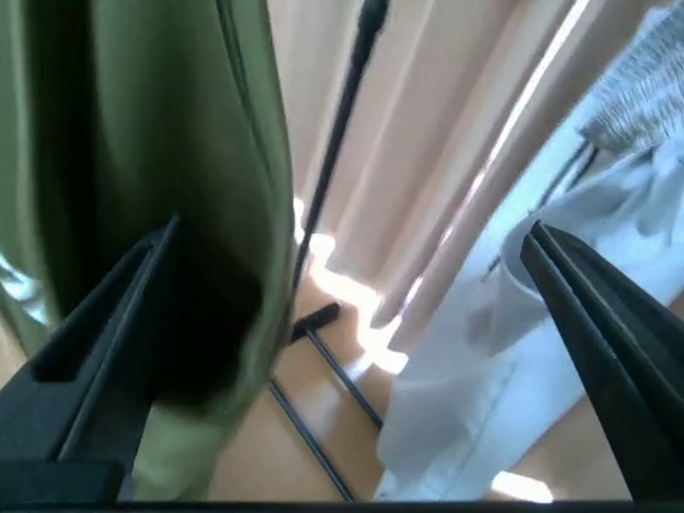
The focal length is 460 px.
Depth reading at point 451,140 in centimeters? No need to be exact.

80

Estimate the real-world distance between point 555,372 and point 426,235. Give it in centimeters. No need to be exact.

61

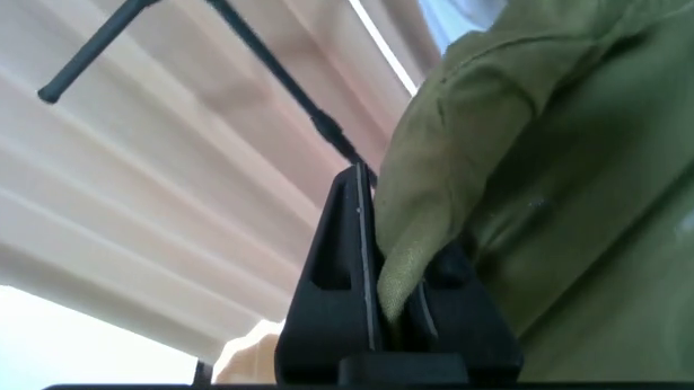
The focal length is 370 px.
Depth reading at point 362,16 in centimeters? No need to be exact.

71

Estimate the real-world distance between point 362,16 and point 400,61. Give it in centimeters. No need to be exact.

13

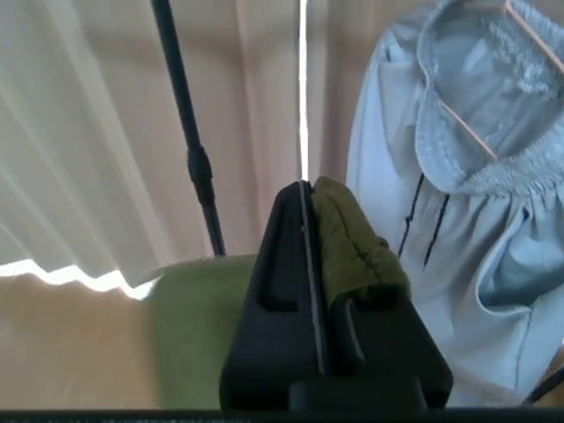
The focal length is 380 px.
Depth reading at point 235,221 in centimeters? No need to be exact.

103

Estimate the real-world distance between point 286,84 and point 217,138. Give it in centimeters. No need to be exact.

21

